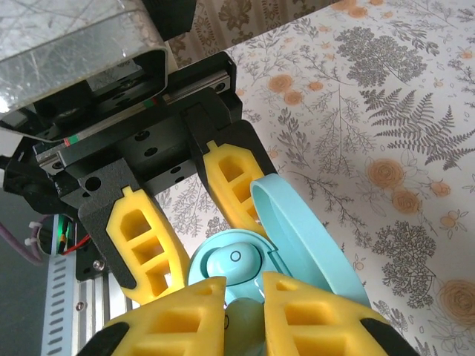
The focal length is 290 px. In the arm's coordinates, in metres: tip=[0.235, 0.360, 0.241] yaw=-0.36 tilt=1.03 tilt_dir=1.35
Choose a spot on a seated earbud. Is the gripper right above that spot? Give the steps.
Seated earbud: pixel (231, 264)
Spot straight below the gripper: (252, 296)
Error right in the picture ≈ -0.006 m
Error up in the picture ≈ 0.011 m
Picture right, in the arm's axes = (cos(yaw), sin(yaw)) = (cos(-0.36), sin(-0.36)) = (0.936, -0.352)
Picture up, in the arm's axes = (-sin(yaw), cos(yaw)) = (0.352, 0.936)
Move = error right · picture right + error up · picture up = -0.006 · (0.936, -0.352) + 0.011 · (0.352, 0.936) = (-0.002, 0.012) m
New position = tip + move = (0.235, 0.360) + (-0.002, 0.012) = (0.233, 0.372) m
Distance to move = √((-0.002)² + 0.012²) = 0.012 m
Lined up (within 0.02 m)? 0.012 < 0.02, so yes
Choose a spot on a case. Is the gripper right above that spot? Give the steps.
Case: pixel (297, 230)
Spot straight below the gripper: (252, 296)
Error right in the picture ≈ 0.020 m
Error up in the picture ≈ 0.010 m
Picture right, in the arm's axes = (cos(yaw), sin(yaw)) = (cos(-0.36), sin(-0.36)) = (0.936, -0.352)
Picture up, in the arm's axes = (-sin(yaw), cos(yaw)) = (0.352, 0.936)
Move = error right · picture right + error up · picture up = 0.020 · (0.936, -0.352) + 0.010 · (0.352, 0.936) = (0.022, 0.002) m
New position = tip + move = (0.235, 0.360) + (0.022, 0.002) = (0.257, 0.362) m
Distance to move = √(0.022² + 0.002²) = 0.022 m
Lined up (within 0.02 m)? 0.022 ≥ 0.02, so no
